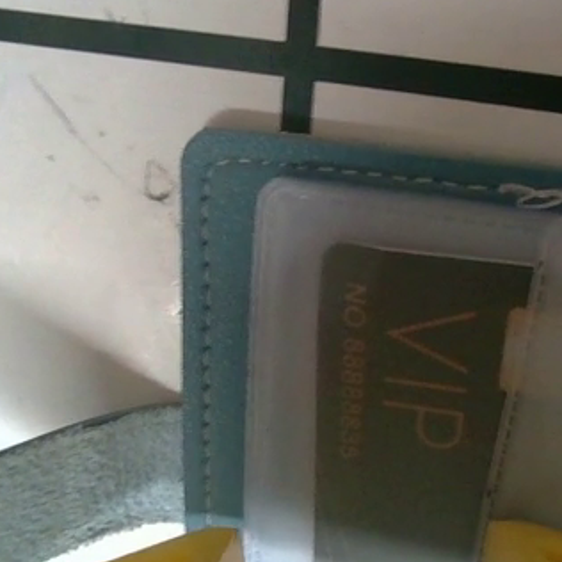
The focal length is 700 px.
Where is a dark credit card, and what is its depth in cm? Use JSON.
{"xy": [411, 324], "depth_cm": 8.2}
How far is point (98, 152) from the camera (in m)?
0.093
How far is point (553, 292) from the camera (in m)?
0.077
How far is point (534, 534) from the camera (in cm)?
8.4
